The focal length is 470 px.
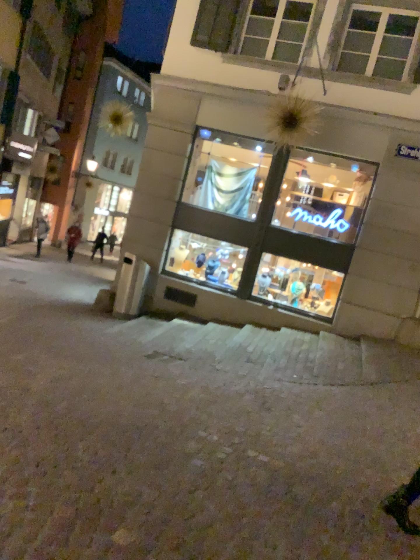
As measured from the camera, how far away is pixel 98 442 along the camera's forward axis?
3055mm

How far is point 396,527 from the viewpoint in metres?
2.55

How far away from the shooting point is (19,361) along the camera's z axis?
445 cm

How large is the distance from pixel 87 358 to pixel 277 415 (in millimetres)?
2103

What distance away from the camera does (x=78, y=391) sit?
396 cm

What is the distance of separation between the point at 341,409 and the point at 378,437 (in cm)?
66

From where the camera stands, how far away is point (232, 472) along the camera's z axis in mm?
2920

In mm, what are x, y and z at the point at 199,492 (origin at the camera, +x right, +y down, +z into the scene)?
(-57, 1212, 2607)

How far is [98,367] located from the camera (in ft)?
15.7

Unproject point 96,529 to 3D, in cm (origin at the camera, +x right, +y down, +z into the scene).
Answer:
(-51, 116, 214)

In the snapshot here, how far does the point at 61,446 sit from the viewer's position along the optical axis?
291 cm

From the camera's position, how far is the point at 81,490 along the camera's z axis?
7.99 feet

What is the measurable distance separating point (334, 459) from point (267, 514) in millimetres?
1073

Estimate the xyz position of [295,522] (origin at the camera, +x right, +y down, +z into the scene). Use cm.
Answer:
(45, 131, 247)

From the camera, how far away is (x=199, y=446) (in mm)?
3252
